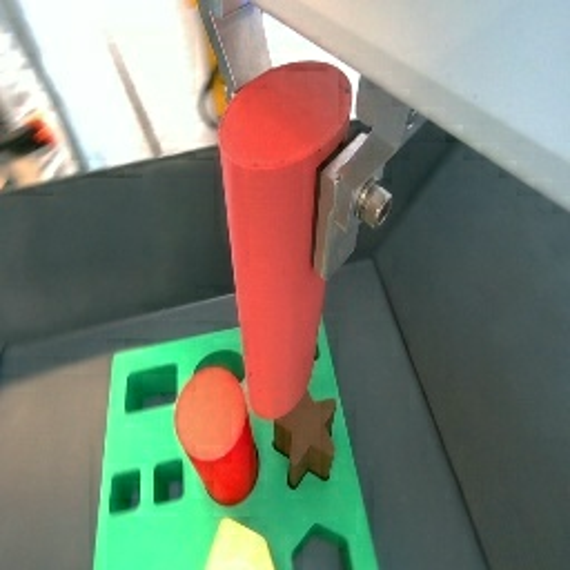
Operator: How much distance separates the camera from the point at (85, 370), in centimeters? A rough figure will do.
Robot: Around 42 centimeters.
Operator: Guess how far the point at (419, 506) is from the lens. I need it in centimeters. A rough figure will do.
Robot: 34 centimeters.
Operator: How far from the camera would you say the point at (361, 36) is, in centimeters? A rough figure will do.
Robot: That's 8 centimeters.
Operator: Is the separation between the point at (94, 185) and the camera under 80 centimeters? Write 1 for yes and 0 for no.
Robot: 1
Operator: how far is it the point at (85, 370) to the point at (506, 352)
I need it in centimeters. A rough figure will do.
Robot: Roughly 46 centimeters.
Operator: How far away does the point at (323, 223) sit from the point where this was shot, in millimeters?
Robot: 120 millimeters from the camera.
